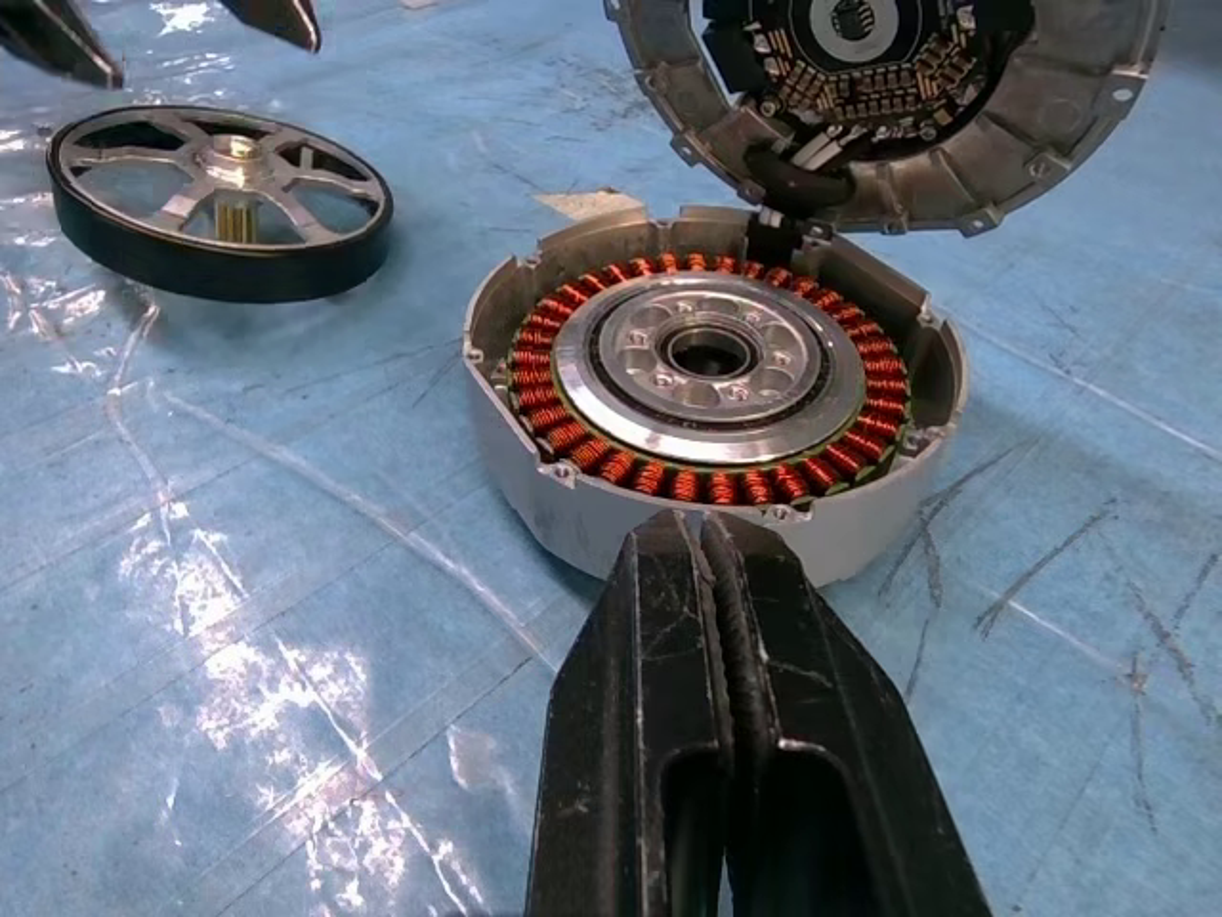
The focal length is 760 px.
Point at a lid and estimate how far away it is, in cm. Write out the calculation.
Position in the image: (884, 115)
Edge pixels: (663, 117), (1123, 117)
Span in the image = 1123 − 663 = 460 px
Real span ≈ 8.5 cm
Distance = focal length × real span / span in the image = 760 × 8.5 / 460 = 14.0 cm
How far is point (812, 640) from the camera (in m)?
0.070
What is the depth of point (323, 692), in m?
0.131
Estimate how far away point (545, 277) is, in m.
0.168
